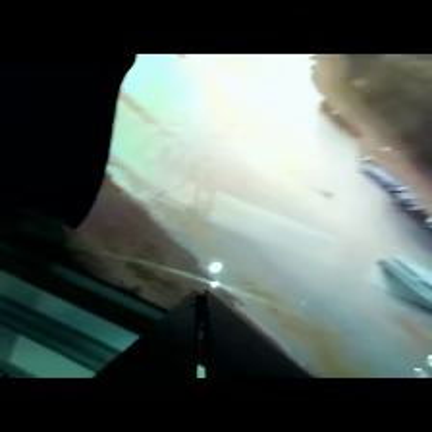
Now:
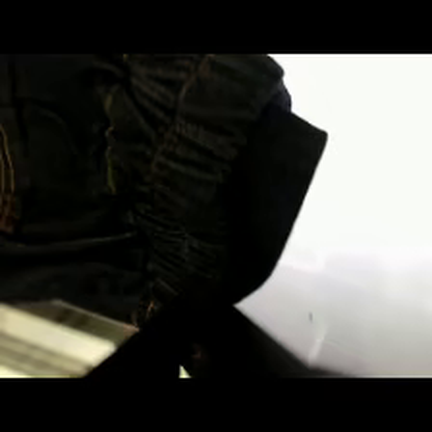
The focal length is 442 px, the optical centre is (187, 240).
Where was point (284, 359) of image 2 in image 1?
on the gripper
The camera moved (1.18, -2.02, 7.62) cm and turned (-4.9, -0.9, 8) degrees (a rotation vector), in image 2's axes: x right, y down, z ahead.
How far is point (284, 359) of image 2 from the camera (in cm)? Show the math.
In image 1: it moves with the camera, so can't triangulate
Depth ≈ 11.2 cm
